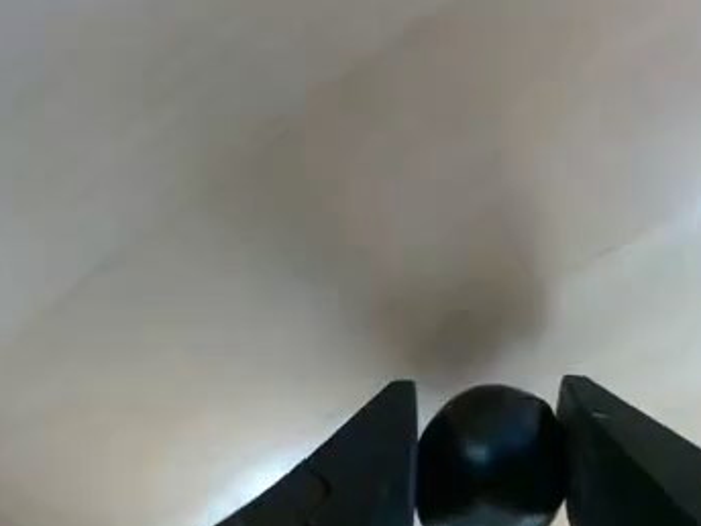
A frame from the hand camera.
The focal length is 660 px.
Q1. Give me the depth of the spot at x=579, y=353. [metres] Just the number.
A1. 0.116

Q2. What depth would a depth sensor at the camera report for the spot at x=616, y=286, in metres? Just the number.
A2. 0.108

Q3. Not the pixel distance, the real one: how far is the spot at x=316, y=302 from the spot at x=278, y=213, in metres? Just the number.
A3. 0.017

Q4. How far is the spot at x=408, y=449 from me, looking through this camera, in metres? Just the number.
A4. 0.083

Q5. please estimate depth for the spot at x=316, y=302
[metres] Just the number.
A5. 0.103

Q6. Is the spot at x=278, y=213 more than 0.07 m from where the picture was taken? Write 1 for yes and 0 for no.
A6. 1

